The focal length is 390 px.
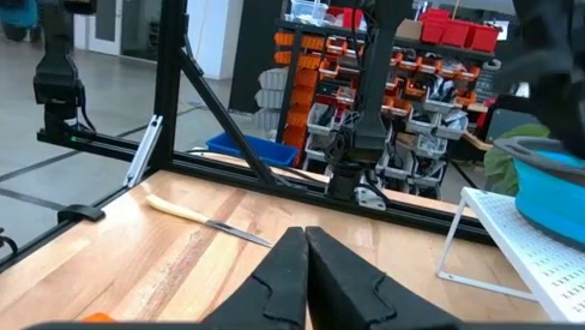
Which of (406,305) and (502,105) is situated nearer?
(406,305)

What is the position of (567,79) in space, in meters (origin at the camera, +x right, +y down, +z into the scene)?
(0.239, -0.074, 0.354)

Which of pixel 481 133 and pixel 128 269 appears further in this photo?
pixel 481 133

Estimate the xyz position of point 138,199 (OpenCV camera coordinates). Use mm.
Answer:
(-254, 57, 618)

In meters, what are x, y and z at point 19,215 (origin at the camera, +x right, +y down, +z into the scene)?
(-1.458, 0.268, 1.942)

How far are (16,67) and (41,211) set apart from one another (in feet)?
13.598

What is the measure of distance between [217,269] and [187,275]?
0.130 feet

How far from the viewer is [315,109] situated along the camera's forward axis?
243.5 centimetres

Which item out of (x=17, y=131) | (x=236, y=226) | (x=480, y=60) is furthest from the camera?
(x=17, y=131)

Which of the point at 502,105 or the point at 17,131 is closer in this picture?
the point at 502,105

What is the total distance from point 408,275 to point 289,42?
7.408 ft

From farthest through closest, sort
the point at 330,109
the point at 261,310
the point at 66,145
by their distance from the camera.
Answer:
the point at 330,109 > the point at 66,145 > the point at 261,310

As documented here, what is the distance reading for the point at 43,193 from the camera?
87.17 inches

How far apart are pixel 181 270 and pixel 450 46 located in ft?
6.644

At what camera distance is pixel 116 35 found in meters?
4.773

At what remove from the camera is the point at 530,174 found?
0.415 meters

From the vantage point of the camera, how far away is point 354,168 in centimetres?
71.7

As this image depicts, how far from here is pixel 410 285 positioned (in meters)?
0.532

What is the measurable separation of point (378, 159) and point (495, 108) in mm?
1724

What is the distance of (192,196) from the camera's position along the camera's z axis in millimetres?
667

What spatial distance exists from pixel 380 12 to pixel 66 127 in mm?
646

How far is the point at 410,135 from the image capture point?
228.5 centimetres

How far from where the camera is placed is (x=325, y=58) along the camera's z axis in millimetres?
2434
